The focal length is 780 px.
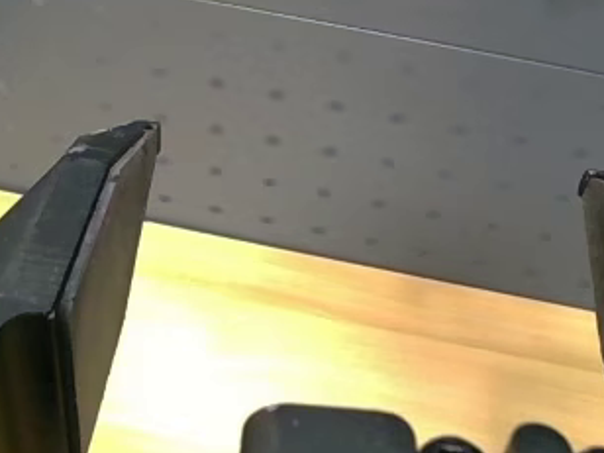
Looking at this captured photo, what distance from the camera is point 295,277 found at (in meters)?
0.345

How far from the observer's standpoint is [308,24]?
270 millimetres

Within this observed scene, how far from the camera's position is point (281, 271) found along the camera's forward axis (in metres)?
0.348

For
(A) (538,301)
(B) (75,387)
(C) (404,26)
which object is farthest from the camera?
(A) (538,301)

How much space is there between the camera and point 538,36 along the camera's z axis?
256mm

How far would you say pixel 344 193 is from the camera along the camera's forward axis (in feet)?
1.090

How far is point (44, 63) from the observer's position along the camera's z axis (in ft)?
1.015

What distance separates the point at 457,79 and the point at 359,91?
3.8 centimetres

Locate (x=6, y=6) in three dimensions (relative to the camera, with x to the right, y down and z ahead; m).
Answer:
(-0.115, -0.085, 0.291)

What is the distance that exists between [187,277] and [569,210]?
0.167 m

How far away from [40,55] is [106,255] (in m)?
0.235

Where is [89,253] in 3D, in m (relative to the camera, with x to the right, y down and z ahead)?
(-0.025, 0.003, 0.090)

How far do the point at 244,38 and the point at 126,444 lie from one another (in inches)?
6.15

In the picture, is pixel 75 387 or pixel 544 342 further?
pixel 544 342

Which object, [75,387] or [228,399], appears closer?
[75,387]

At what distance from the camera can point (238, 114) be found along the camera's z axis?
0.310 m

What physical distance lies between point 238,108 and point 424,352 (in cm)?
12.5

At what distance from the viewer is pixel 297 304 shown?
0.336m

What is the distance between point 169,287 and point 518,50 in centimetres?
17.9

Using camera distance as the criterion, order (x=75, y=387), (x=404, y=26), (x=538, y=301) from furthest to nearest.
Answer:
(x=538, y=301)
(x=404, y=26)
(x=75, y=387)

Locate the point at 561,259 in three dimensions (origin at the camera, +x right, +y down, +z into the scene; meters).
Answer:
(0.113, 0.015, 0.336)

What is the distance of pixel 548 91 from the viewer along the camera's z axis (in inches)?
10.71

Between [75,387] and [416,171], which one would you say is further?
[416,171]
